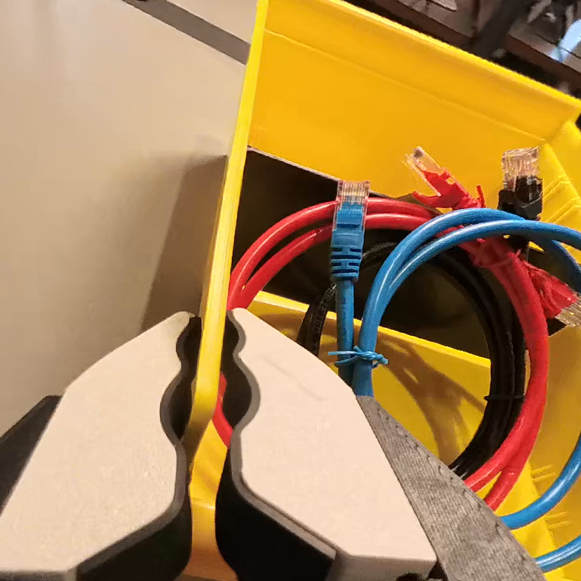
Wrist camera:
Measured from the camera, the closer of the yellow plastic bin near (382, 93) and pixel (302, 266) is pixel (302, 266).
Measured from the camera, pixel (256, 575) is seven centimetres away.
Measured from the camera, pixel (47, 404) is eight centimetres away.
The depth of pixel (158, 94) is thirty-six centimetres.
